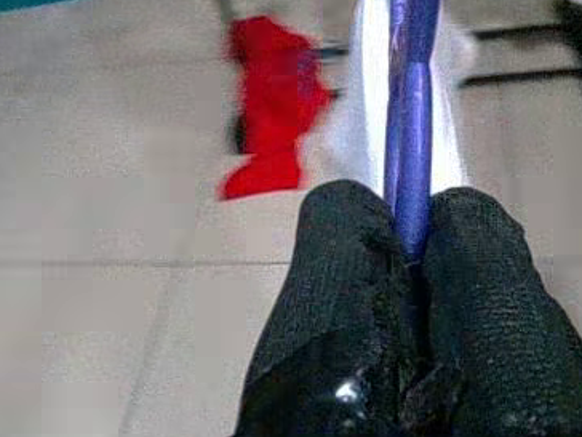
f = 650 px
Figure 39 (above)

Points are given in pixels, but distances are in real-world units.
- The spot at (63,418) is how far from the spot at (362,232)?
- Approximately 96 centimeters
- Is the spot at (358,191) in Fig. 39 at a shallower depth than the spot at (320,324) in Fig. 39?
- No
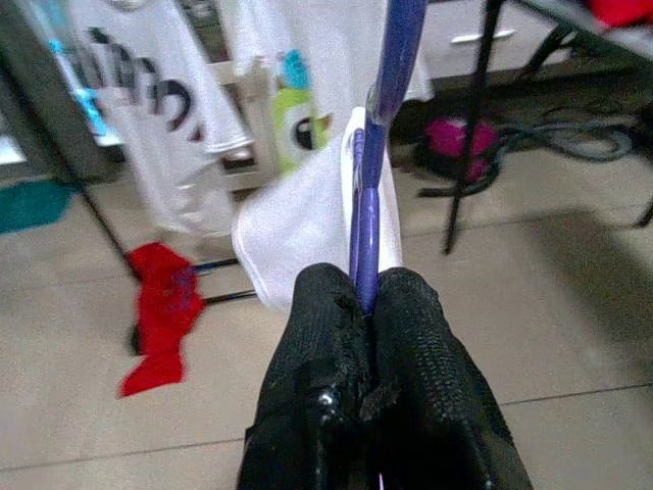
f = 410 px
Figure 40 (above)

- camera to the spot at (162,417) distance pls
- Approximately 86 centimeters
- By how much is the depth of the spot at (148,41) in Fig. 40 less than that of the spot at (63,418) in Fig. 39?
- 31 centimeters
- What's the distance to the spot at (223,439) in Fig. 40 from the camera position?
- Approximately 82 centimeters
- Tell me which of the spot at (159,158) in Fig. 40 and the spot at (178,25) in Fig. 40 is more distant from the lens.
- The spot at (159,158) in Fig. 40
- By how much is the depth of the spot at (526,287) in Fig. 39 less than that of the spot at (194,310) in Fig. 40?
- 94 centimeters
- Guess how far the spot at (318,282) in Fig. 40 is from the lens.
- Approximately 8 centimeters
